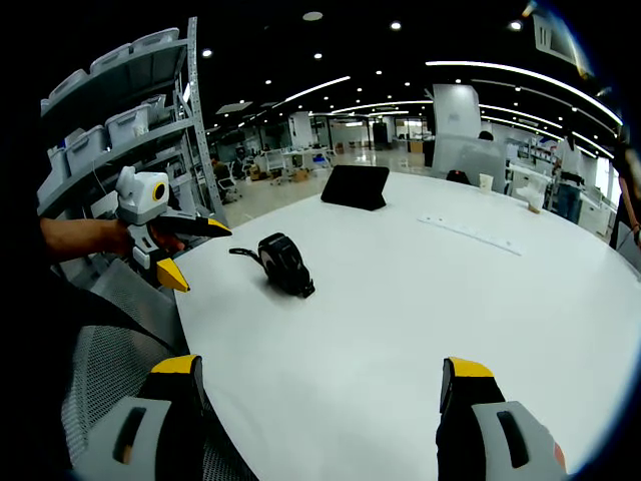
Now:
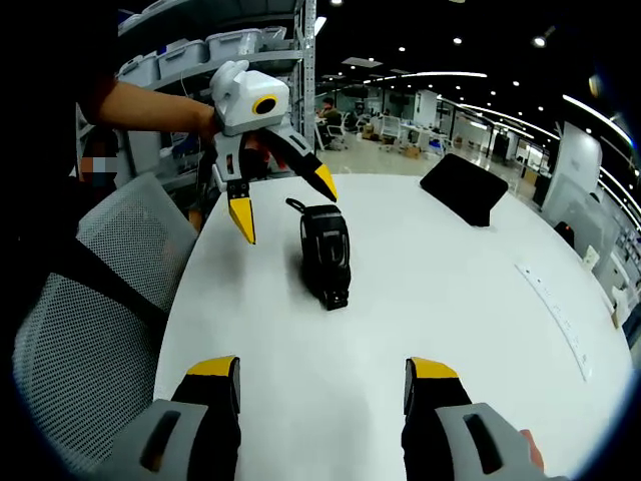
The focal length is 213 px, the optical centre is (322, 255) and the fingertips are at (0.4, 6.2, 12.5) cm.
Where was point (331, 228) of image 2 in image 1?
[285, 245]
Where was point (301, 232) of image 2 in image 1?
[262, 259]
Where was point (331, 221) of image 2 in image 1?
[282, 241]
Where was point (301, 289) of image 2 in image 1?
[278, 295]
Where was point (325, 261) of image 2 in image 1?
[290, 267]
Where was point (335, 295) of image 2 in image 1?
[304, 286]
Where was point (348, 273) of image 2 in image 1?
[306, 269]
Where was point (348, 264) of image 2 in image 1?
[302, 264]
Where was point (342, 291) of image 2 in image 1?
[308, 280]
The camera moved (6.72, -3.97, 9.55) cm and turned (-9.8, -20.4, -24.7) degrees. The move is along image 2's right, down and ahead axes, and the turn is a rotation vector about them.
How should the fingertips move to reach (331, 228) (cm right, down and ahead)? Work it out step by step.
Same point in image 1: (285, 245)
Lens distortion: small
With the camera's turn undone = (285, 245) rotated by (9.8, 20.4, 24.7) degrees = (375, 210)
Parallax in x = 375 - 331 = 44 px
Pixels from centre = 375 - 322 = 53 px
Depth = (focal length · move right - pixels from centre · move ahead) / parallax = (213 · 6.72 - 53 · 9.55) / 44 = (1431.36 - 506.15) / 44 = 925.21 / 44 = 21.0 cm
Right of the camera = (x - centre x) · depth / focal length = (331 - 322) · 21.0 / 213 = 0.9 cm
Down from the camera = (y - centre y) · depth / focal length = (228 - 255) · 21.0 / 213 = -2.7 cm
From the fingertips = (right, down, depth) - fingertips = (0.9, -2.7, 21.0) - (0.4, 6.2, 12.5) = (0.5, -8.9, 8.5) cm
Between the fingers? no
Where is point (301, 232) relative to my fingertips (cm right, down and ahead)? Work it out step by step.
Same point in image 1: (262, 259)
Lens distortion: small
With the camera's turn undone = (262, 259) rotated by (9.8, 20.4, 24.7) degrees = (348, 214)
Parallax in x = 348 - 301 = 47 px
Pixels from centre = 348 - 322 = 26 px
Depth = (focal length · move right - pixels from centre · move ahead) / parallax = (213 · 6.72 - 26 · 9.55) / 47 = (1431.36 - 248.3) / 47 = 1183.06 / 47 = 25.2 cm
Right of the camera = (x - centre x) · depth / focal length = (301 - 322) · 25.2 / 213 = -2.5 cm
Down from the camera = (y - centre y) · depth / focal length = (232 - 255) · 25.2 / 213 = -2.7 cm
From the fingertips = (right, down, depth) - fingertips = (-2.5, -2.7, 25.2) - (0.4, 6.2, 12.5) = (-2.9, -8.9, 12.7) cm
Between the fingers? no
